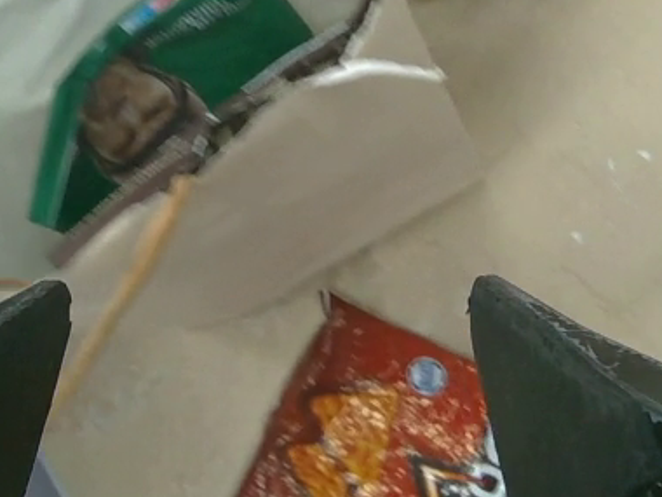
**Distance the end effector must still advance to draw level with the green packet seen at column 176, row 51, in millimetres? Just the number.**
229

**how much left or right till im lined up with the green packet seen at column 176, row 51
I need it in millimetres. Just the number. Positive means left.**
62

